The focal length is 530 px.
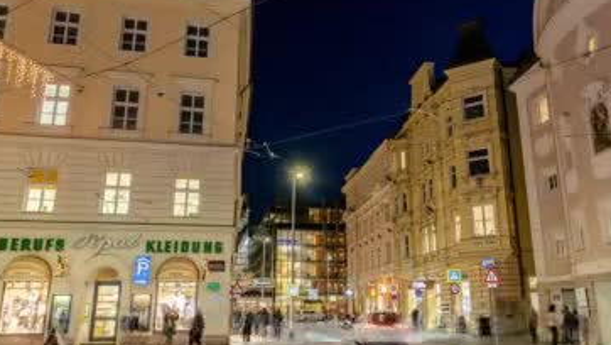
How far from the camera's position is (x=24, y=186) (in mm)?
24449

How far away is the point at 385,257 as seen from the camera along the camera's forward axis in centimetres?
5343

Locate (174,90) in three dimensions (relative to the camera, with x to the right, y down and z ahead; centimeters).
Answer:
(-635, -403, 2639)

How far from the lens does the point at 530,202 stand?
2653 cm

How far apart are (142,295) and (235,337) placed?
12.1m

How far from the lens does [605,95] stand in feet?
64.7

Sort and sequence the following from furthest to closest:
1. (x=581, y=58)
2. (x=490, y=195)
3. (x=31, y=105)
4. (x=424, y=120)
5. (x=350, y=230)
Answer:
1. (x=350, y=230)
2. (x=424, y=120)
3. (x=490, y=195)
4. (x=31, y=105)
5. (x=581, y=58)

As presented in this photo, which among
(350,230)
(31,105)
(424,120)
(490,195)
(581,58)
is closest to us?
(581,58)

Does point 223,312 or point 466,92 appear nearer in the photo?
point 223,312

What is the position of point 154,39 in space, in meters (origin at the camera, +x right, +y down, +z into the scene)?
(-7.51, -6.66, 26.99)

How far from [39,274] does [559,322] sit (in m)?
23.2

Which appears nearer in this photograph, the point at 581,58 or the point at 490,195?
the point at 581,58

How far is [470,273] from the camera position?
3355cm

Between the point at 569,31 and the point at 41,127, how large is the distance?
78.3ft

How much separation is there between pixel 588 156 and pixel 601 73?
339cm

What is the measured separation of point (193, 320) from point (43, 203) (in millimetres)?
8722

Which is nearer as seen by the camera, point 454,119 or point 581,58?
point 581,58

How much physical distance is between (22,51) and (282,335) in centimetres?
2438

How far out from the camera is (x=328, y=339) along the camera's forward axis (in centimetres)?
3443

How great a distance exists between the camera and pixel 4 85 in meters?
25.3

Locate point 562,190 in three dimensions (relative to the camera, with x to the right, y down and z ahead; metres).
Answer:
(11.56, 0.79, 23.09)

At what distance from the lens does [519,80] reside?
89.3 ft

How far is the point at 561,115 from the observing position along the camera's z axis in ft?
74.7
